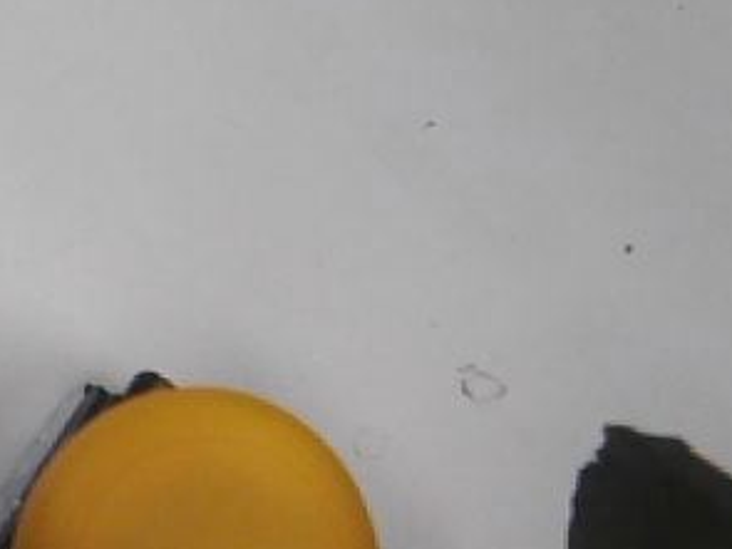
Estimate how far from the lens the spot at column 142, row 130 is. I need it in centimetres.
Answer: 20.2 cm
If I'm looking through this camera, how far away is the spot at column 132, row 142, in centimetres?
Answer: 20.1 cm
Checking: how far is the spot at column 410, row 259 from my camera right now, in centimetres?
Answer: 21.7 cm
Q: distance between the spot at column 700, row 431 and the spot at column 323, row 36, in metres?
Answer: 0.100 m
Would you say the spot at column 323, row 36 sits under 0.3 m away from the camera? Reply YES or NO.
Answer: YES
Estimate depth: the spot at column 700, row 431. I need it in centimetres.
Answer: 23.4 cm
